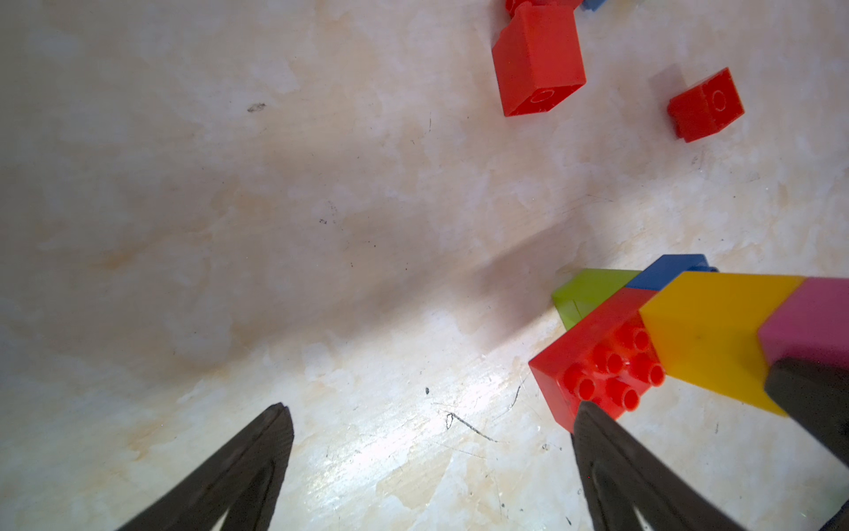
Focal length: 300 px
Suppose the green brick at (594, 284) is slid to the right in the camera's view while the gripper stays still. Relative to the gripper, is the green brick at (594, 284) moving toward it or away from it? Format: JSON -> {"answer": "away from it"}
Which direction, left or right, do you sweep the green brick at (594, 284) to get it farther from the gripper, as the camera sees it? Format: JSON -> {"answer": "right"}
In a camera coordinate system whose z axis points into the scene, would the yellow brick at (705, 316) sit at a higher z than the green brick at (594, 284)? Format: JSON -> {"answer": "no"}
